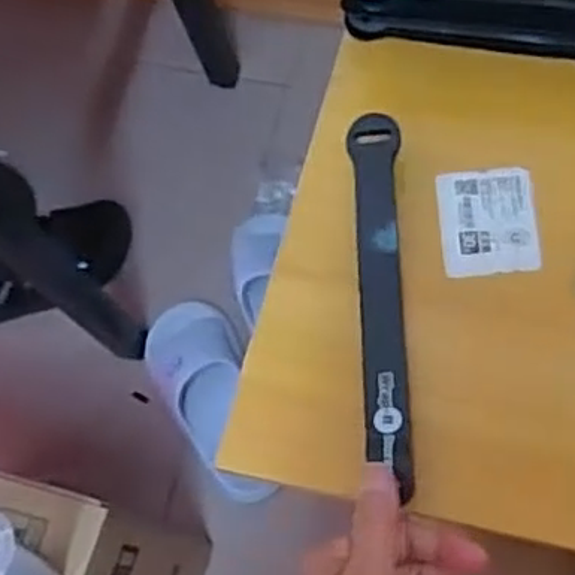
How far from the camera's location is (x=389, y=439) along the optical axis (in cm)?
40.7

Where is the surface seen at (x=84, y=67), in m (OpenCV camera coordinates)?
(-0.266, -0.293, 1.290)

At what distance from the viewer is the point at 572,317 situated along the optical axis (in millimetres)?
427

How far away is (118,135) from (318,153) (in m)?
0.71

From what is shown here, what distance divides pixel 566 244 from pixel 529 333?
2.01 inches

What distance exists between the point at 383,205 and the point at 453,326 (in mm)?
72

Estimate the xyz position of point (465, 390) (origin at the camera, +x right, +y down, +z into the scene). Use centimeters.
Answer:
(8.7, 5.0, 42.6)

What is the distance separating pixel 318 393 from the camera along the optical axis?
42.8 cm

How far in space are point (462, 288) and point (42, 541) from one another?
390 millimetres

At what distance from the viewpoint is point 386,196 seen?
45.6 centimetres

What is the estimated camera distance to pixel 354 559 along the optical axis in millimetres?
357

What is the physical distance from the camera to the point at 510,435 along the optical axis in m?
0.42

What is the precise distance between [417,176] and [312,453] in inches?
6.57

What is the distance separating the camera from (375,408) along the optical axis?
0.42 metres

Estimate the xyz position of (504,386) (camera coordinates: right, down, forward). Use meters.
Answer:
(0.106, 0.048, 0.424)

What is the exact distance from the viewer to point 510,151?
0.49m

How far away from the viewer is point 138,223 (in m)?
1.11

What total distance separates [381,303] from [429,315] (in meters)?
0.03
